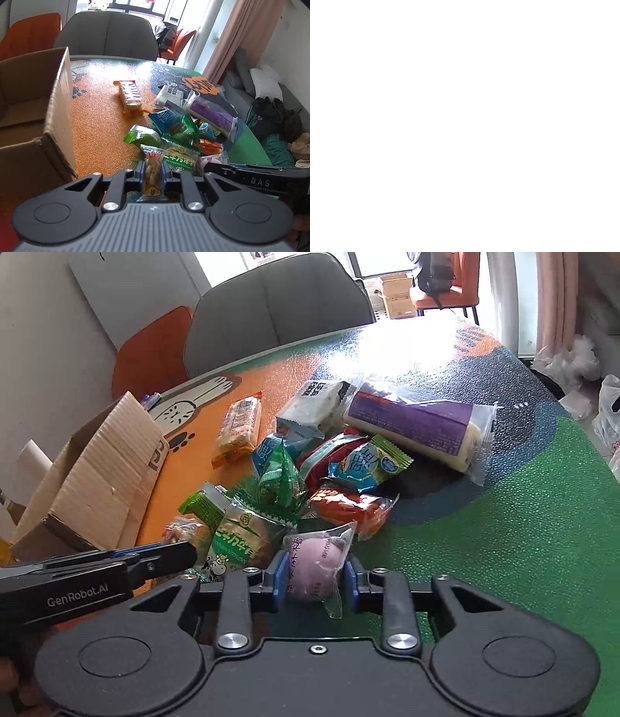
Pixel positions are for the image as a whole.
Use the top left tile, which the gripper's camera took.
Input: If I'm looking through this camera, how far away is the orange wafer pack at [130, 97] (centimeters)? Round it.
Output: 25 cm
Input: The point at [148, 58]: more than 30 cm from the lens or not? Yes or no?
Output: yes
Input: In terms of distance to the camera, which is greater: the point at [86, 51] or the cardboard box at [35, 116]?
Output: the point at [86, 51]
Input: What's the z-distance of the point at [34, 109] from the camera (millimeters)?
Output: 187 mm
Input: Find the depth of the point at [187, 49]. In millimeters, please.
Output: 1734 mm
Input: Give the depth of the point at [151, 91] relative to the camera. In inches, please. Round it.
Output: 13 in
